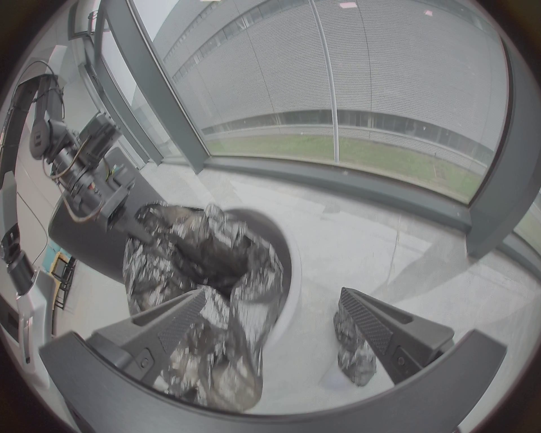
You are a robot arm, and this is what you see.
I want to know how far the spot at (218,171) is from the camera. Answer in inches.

~32.0in

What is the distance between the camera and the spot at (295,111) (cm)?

~43.5cm

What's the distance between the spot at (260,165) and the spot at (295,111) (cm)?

~28.1cm

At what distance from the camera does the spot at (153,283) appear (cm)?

~18.0cm

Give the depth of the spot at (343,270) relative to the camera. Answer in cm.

~32.9cm

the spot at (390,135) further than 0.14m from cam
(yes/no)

Yes

